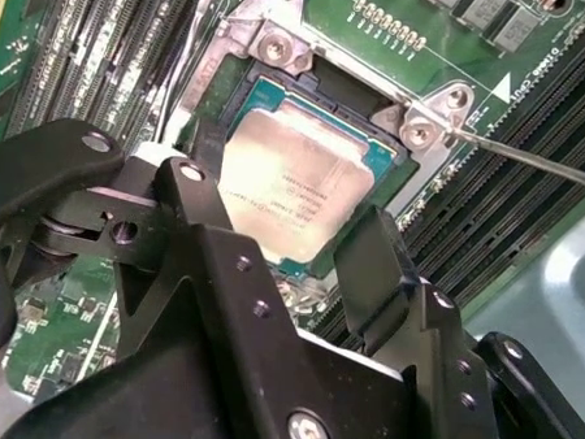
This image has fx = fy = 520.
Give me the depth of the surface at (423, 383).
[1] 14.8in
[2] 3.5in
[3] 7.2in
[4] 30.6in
2
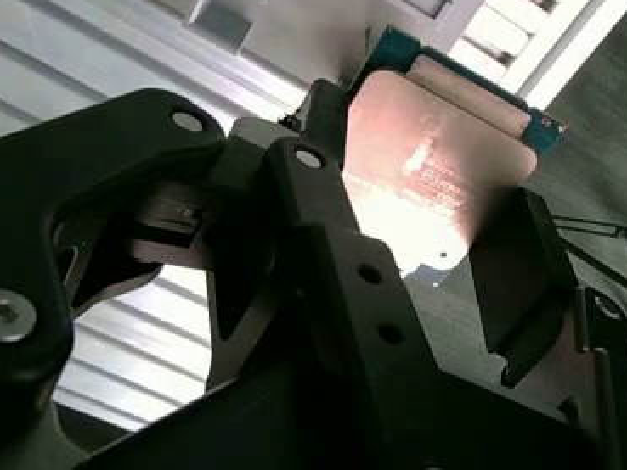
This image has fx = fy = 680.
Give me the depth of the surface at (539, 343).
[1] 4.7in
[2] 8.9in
1
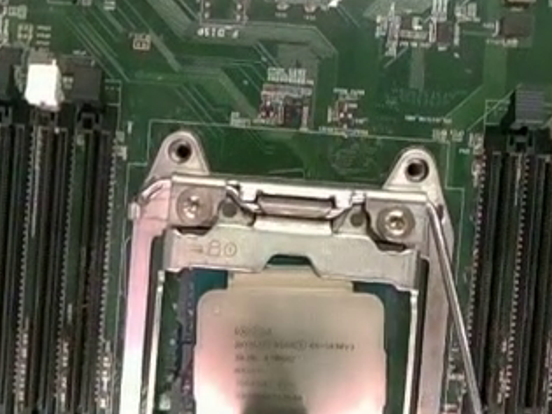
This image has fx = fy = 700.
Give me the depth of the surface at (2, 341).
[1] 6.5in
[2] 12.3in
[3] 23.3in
1
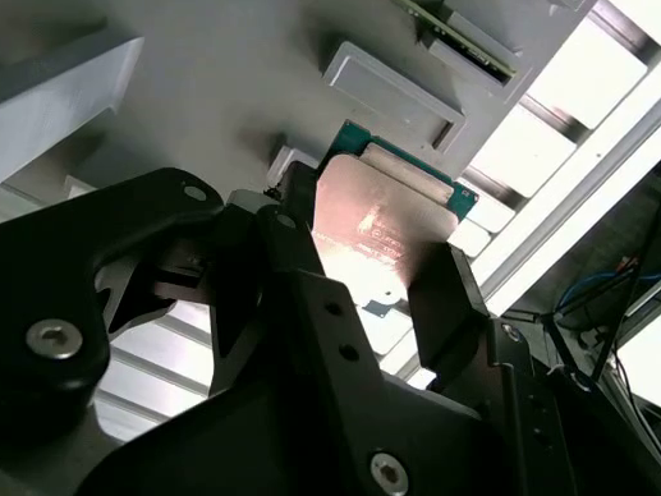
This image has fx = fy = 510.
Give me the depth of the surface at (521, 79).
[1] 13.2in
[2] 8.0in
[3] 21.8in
2
